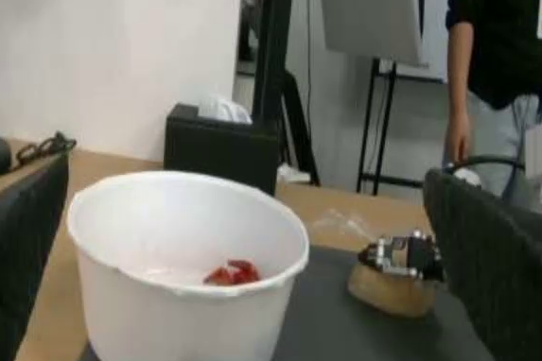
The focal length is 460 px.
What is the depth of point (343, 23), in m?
1.971
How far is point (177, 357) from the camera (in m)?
0.379
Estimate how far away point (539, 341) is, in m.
0.091
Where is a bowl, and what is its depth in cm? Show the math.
Location: (185, 339)
Endpoints: (81, 285), (292, 285)
Apparent size = 292 − 81 = 211 px
Physical size ≈ 18.5 cm
Depth = focal length × physical size ÷ apparent size = 460 × 18.5 ÷ 211 = 40.3 cm
